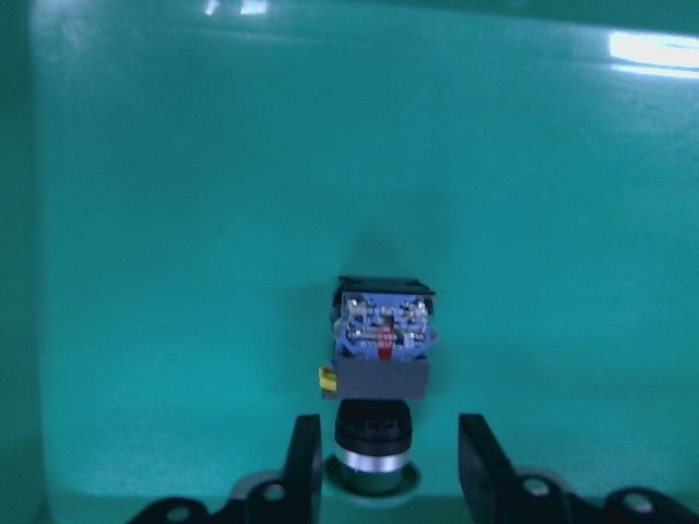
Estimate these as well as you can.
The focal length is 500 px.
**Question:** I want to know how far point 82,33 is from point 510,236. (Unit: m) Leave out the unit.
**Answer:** 0.172

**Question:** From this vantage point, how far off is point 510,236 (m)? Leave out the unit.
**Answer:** 0.200

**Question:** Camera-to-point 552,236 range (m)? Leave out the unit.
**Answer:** 0.202

